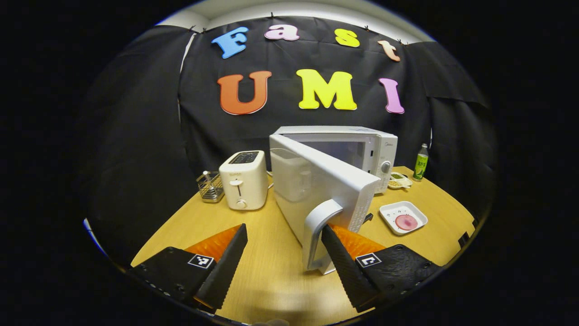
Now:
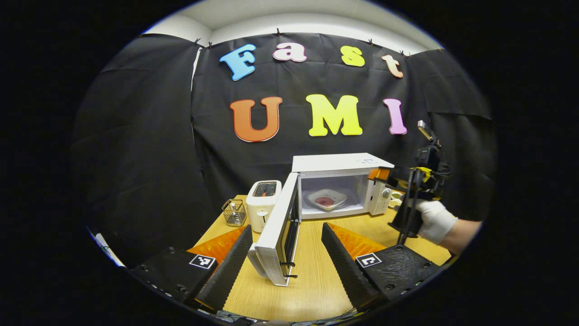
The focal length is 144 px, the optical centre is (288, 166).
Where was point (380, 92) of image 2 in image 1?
[375, 71]
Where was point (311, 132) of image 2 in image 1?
[301, 104]
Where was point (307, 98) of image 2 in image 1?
[298, 72]
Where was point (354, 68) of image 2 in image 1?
[349, 48]
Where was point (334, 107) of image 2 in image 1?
[327, 81]
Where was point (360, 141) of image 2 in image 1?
[354, 116]
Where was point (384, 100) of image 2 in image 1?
[380, 79]
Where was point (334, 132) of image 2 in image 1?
[327, 105]
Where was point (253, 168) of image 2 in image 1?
[238, 141]
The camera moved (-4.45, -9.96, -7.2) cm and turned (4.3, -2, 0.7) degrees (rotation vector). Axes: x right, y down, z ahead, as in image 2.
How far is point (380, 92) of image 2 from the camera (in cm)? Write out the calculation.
Match in image 1: (375, 71)
Lens distortion: too large to triangulate
Depth by eye ≈ 75.7 cm
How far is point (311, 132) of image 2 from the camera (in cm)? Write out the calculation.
Match in image 1: (301, 104)
Lens distortion: too large to triangulate
Depth by eye ≈ 85.4 cm
